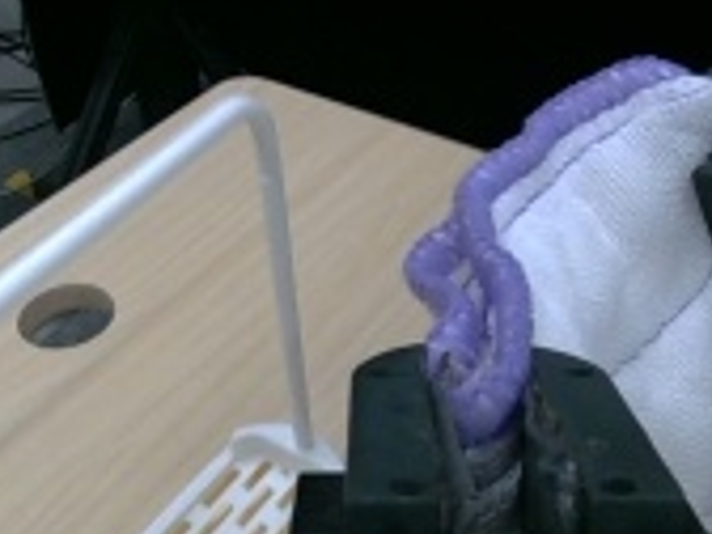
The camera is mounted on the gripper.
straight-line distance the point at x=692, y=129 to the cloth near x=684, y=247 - 2 centimetres
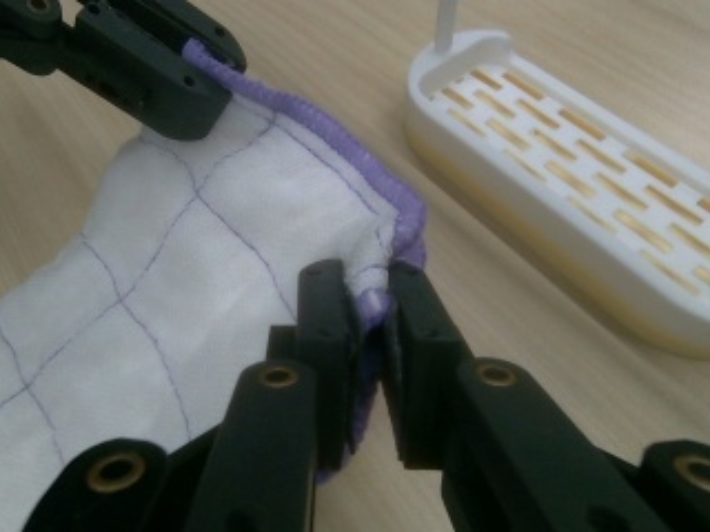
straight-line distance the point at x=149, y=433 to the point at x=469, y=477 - 9 centimetres
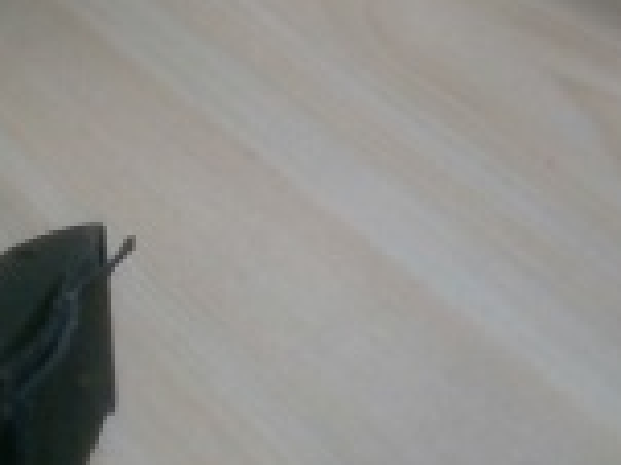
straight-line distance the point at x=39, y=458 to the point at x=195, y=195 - 17 centimetres
